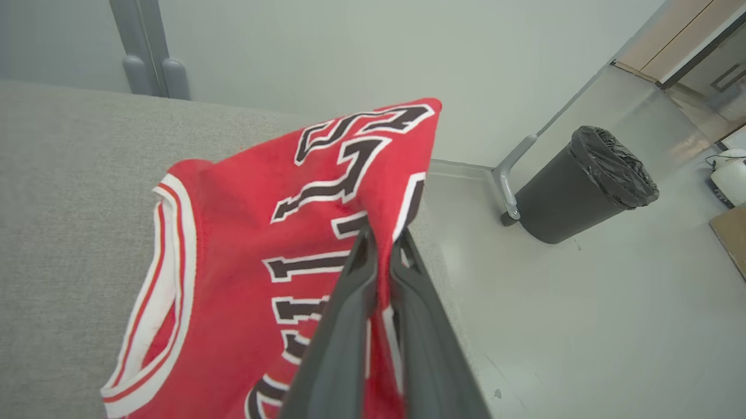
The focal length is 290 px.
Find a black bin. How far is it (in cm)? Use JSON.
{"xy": [594, 182], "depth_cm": 75.2}
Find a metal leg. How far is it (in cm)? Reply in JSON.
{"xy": [501, 172], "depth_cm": 99.4}
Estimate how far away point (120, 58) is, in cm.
52.1
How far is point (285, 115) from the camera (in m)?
0.40
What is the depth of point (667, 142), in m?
1.96
